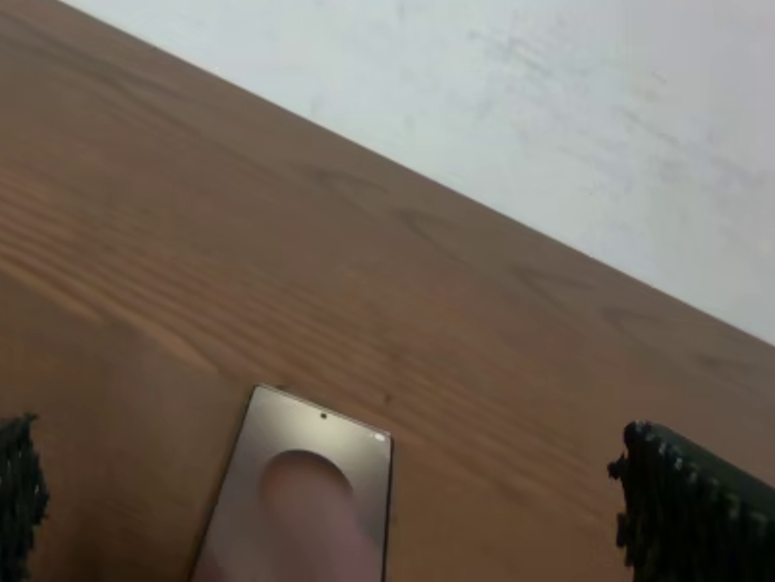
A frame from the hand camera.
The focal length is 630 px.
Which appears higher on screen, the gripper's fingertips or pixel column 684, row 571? the gripper's fingertips
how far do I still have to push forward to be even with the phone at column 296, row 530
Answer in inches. 4.5 in
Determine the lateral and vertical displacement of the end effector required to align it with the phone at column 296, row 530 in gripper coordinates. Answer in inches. 0.8 in to the left, 6.3 in down
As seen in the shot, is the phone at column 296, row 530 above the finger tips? no
